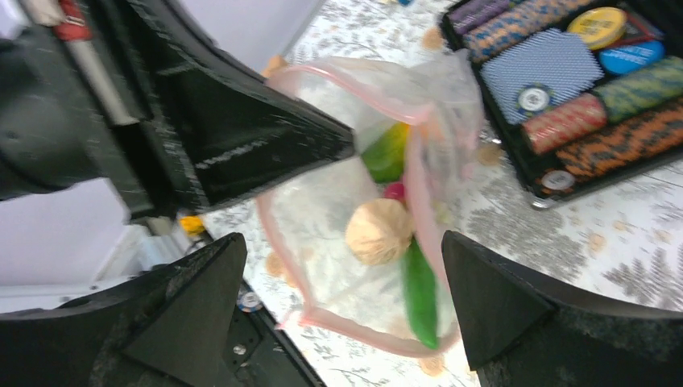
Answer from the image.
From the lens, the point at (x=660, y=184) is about 33.5cm away.
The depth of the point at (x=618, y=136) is 32.5cm.
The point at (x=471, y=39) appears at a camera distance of 42.6cm.
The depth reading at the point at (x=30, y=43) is 10.5cm.
